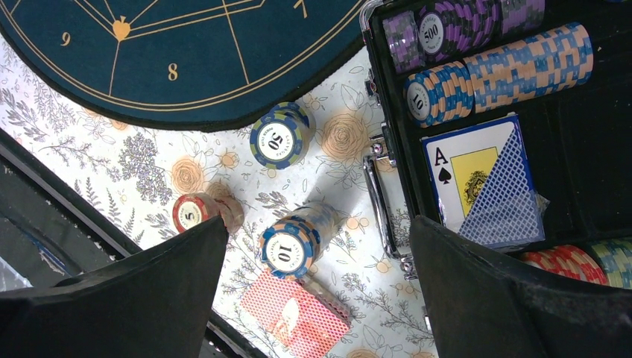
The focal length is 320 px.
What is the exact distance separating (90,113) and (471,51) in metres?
0.393

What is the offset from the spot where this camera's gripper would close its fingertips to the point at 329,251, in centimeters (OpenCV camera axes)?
(1.0, 4.7, 15.4)

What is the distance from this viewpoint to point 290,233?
8.69 inches

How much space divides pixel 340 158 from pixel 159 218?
216mm

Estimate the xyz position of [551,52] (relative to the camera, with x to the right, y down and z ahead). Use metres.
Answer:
(0.141, -0.079, 0.194)

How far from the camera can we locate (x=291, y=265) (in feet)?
0.732

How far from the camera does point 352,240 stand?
29.5 centimetres

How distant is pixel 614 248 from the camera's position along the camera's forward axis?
0.207m

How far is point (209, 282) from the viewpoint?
0.411ft

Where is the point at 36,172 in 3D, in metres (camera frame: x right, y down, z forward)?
(-0.358, -0.013, 0.403)

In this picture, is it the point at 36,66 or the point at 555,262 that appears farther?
the point at 36,66

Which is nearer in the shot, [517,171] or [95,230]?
[517,171]

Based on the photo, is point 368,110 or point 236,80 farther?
point 236,80

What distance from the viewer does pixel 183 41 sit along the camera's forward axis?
0.313m

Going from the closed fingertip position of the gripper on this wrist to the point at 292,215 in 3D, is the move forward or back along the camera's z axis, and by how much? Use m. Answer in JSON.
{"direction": "forward", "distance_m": 0.089}

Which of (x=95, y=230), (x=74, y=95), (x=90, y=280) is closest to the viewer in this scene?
(x=90, y=280)

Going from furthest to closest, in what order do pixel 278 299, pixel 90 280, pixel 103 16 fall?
pixel 103 16 → pixel 278 299 → pixel 90 280

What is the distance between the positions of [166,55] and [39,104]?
0.198 m

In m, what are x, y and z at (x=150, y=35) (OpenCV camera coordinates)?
(-0.171, -0.149, 0.323)

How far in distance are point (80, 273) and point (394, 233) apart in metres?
0.392

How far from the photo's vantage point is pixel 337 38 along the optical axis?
0.271 meters

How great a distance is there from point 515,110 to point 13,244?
59.7cm

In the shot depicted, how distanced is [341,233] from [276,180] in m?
0.079

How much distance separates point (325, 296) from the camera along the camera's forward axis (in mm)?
299

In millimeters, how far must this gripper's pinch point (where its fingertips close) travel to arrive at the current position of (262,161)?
103

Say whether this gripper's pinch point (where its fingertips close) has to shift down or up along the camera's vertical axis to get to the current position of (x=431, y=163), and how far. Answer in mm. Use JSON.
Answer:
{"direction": "up", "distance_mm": 32}

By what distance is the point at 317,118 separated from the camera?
290 mm
